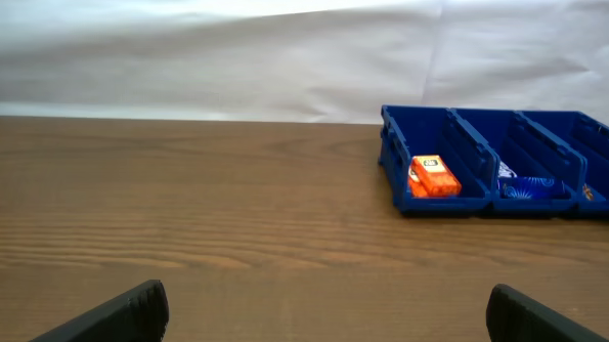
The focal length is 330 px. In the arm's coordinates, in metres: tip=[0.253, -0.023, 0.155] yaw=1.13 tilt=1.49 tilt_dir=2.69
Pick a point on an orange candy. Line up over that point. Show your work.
Orange candy: at (433, 175)
Going straight down, the gripper lands: below the image
Error right in the image ≈ 0.121 m
Error up in the image ≈ 0.274 m
Image right, in the arm's axes = (cos(yaw), sin(yaw)) = (cos(1.13), sin(1.13)) = (0.427, 0.904)
Image up, in the arm's axes = (-sin(yaw), cos(yaw)) = (-0.904, 0.427)
Move = error right × image right + error up × image up = 0.121 × (0.427, 0.904) + 0.274 × (-0.904, 0.427) = (-0.196, 0.226) m
Target = tip + move = (0.253, -0.023) + (-0.196, 0.226) = (0.057, 0.203) m
Length of the move = √((-0.196)² + 0.226²) = 0.299 m
Lined up to begin with (within 0.02 m)? 0.299 ≥ 0.02, so no
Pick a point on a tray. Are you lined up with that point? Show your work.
Tray: at (394, 150)
Going straight down, the gripper lands: below the image
Error right in the image ≈ 0.077 m
Error up in the image ≈ 0.310 m
Image right, in the arm's axes = (cos(yaw), sin(yaw)) = (cos(1.13), sin(1.13)) = (0.427, 0.904)
Image up, in the arm's axes = (-sin(yaw), cos(yaw)) = (-0.904, 0.427)
Move = error right × image right + error up × image up = 0.077 × (0.427, 0.904) + 0.310 × (-0.904, 0.427) = (-0.247, 0.202) m
Target = tip + move = (0.253, -0.023) + (-0.247, 0.202) = (0.006, 0.179) m
Length of the move = √((-0.247)² + 0.202²) = 0.319 m
Lined up (within 0.02 m)? 0.319 ≥ 0.02, so no
